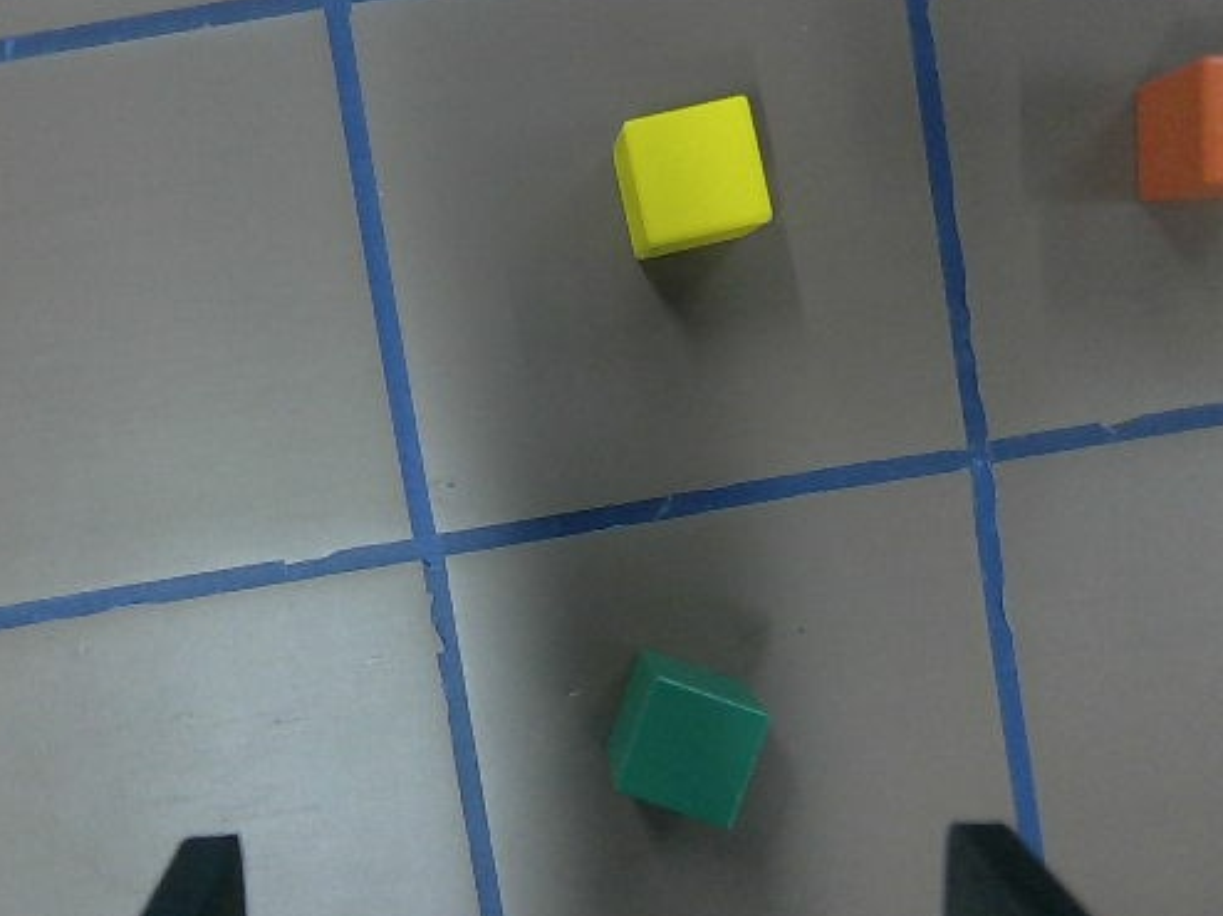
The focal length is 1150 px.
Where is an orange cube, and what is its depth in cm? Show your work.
Pixel: (1214, 115)
Endpoints: (1208, 57), (1213, 195)
Size in pixels = √((1213 − 1208)² + (195 − 57)²) = 138 px
Actual size ≈ 5.3 cm
Depth = focal length × actual size / size in pixels = 1150 × 5.3 / 138 = 44.2 cm
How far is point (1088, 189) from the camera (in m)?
0.490
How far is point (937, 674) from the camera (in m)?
0.500
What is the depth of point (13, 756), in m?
0.501
